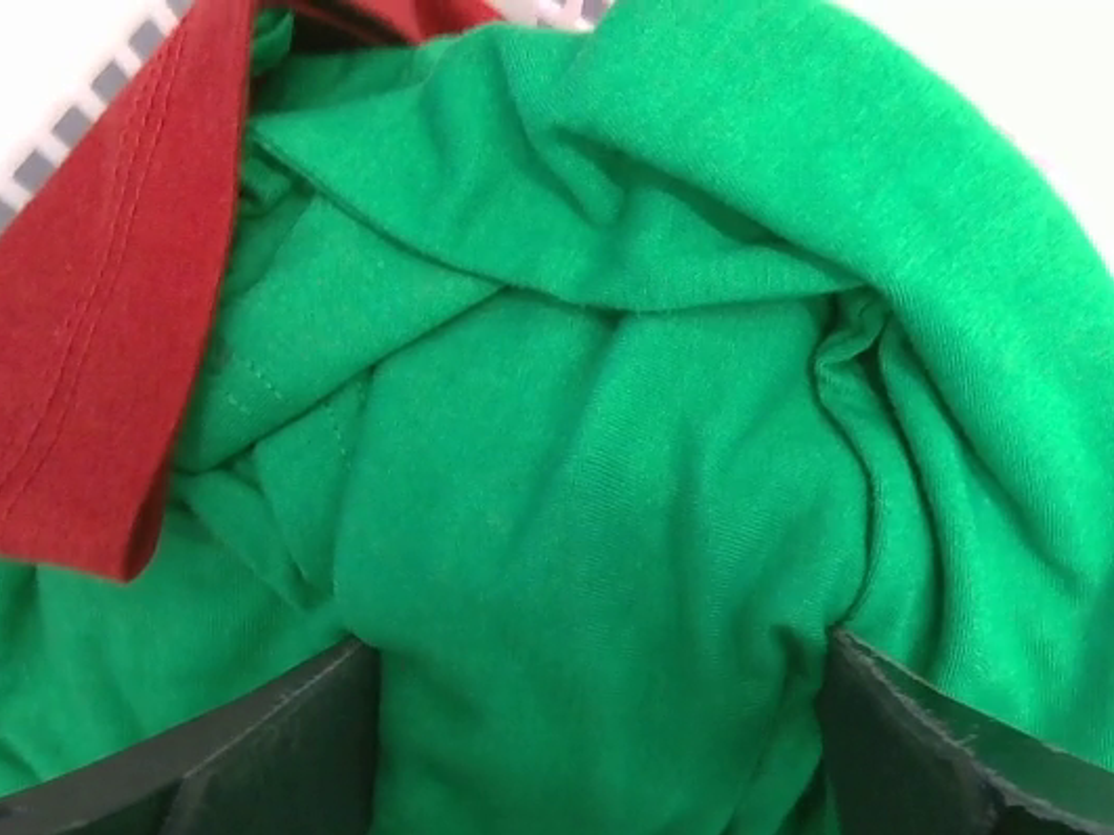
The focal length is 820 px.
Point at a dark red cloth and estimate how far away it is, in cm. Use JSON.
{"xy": [93, 298], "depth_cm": 12.7}
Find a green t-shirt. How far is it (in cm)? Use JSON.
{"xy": [661, 347], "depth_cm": 12.9}
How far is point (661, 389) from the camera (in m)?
0.129
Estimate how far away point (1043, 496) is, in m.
0.131
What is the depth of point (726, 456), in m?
0.132
